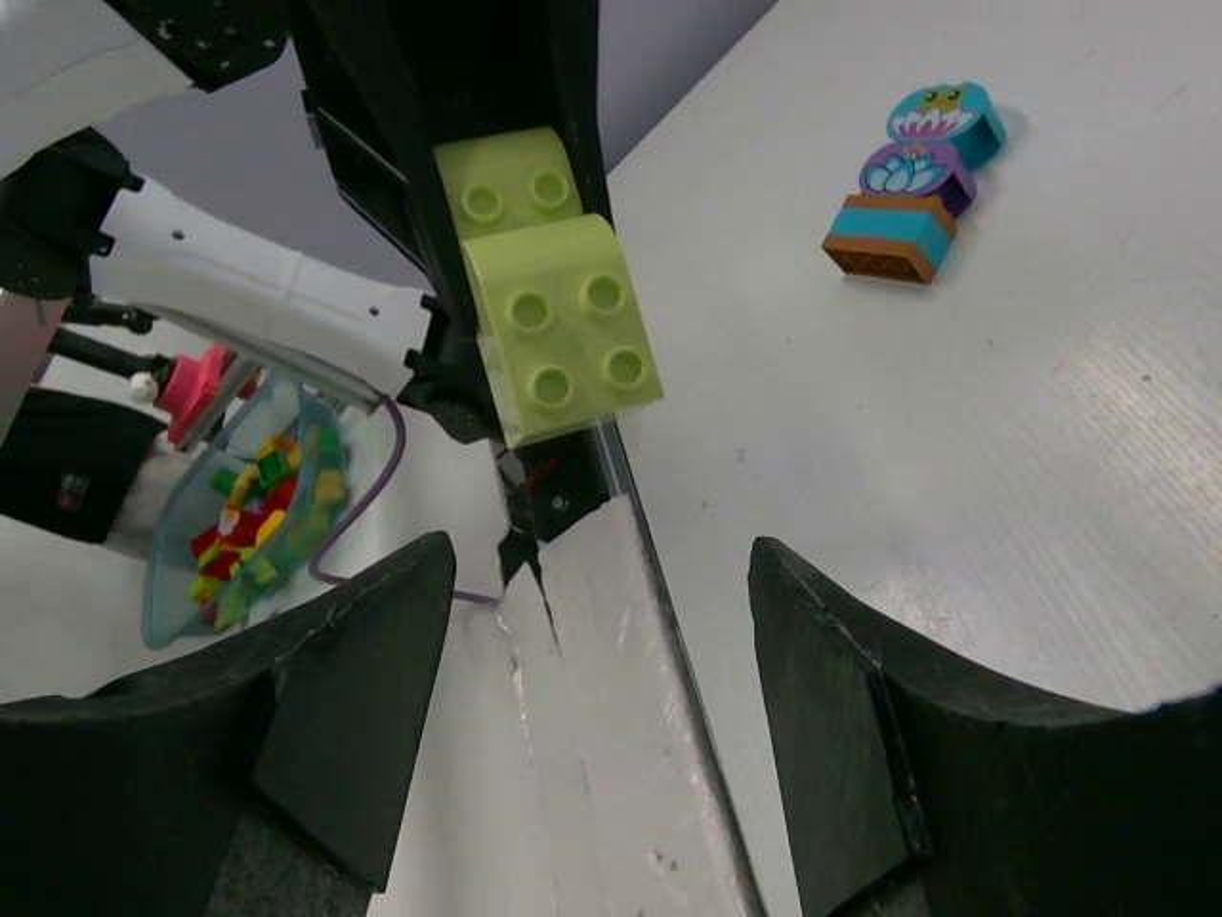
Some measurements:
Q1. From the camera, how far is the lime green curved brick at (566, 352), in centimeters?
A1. 15.3

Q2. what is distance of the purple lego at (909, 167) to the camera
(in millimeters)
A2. 440

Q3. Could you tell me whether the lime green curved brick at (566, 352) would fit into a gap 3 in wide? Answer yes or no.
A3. Yes

